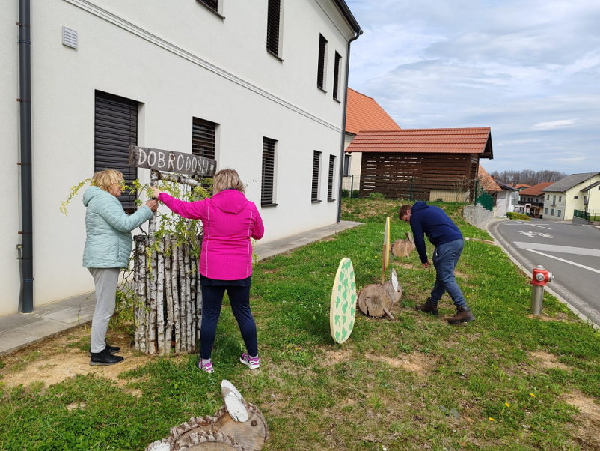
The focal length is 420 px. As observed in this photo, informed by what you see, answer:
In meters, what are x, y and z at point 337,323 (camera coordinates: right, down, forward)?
(0.37, 0.98, 4.20)

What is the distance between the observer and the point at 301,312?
5211 millimetres

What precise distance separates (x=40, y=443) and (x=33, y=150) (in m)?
3.34

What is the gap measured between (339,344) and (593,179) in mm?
89527

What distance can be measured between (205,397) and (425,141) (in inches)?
810

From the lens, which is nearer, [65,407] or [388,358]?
[65,407]

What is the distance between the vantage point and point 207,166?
4.21 m

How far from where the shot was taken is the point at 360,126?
2753cm

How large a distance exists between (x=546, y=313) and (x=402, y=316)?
7.41 ft

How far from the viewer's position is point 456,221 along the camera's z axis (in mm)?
18141

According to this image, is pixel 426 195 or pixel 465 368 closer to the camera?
pixel 465 368

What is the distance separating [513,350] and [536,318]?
1.53 metres

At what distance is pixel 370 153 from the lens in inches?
891

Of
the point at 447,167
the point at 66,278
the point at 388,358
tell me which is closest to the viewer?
the point at 388,358

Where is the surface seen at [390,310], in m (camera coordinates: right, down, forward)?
(1.24, 1.16, 5.68)

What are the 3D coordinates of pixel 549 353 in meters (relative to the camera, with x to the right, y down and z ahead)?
(2.70, 1.39, 4.51)

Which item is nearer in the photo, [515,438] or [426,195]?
[515,438]

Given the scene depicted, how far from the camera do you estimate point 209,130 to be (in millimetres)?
8023

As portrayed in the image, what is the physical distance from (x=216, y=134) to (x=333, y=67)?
25.8ft

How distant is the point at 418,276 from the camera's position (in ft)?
25.0

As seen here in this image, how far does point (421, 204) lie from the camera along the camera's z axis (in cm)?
556

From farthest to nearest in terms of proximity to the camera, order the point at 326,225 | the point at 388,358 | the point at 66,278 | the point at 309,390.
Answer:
the point at 326,225 > the point at 66,278 > the point at 388,358 > the point at 309,390

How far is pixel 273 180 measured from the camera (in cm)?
1089
